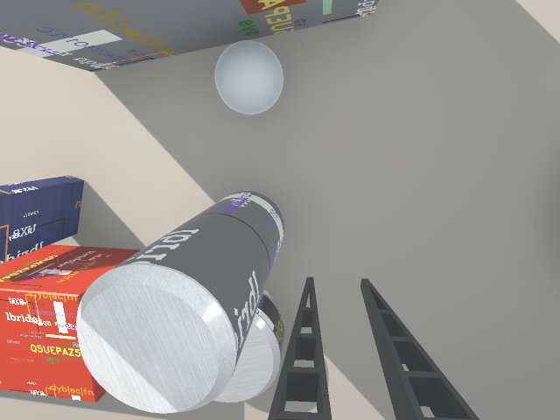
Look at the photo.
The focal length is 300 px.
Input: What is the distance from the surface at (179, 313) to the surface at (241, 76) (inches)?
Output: Roughly 4.9in.
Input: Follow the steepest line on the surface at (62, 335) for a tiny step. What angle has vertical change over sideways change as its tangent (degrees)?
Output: Roughly 0 degrees.
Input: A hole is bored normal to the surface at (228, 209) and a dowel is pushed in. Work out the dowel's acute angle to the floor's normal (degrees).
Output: Roughly 90 degrees.
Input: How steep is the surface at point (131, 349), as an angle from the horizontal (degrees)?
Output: Roughly 0 degrees.
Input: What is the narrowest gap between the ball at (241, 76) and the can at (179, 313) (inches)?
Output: Roughly 2.0in.
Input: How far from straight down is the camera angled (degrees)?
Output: Roughly 16 degrees.
